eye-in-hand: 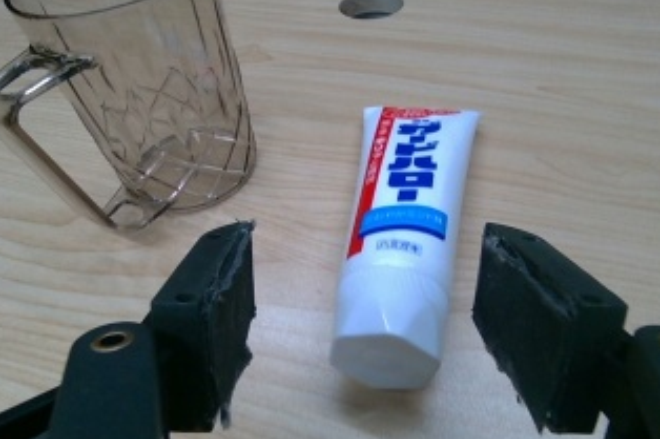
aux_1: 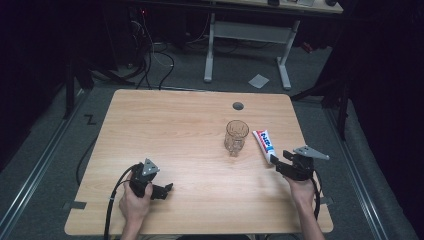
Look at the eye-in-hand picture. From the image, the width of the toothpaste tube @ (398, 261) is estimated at 4 cm.
